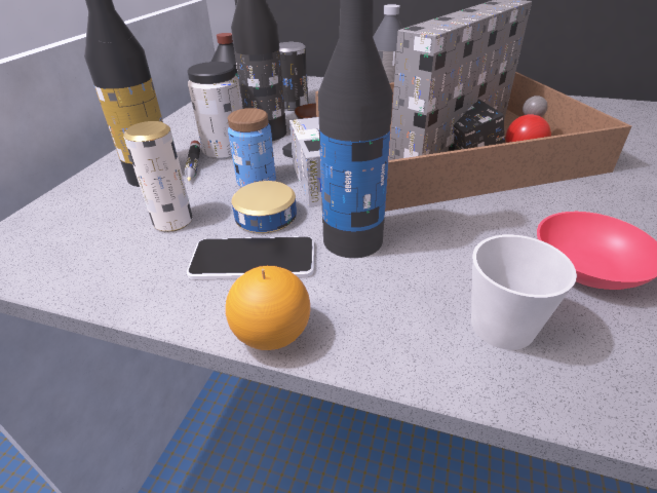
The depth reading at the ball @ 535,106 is 69.5cm.
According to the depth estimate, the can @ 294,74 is 86.9cm from the camera.
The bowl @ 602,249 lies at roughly 51.8cm from the camera.
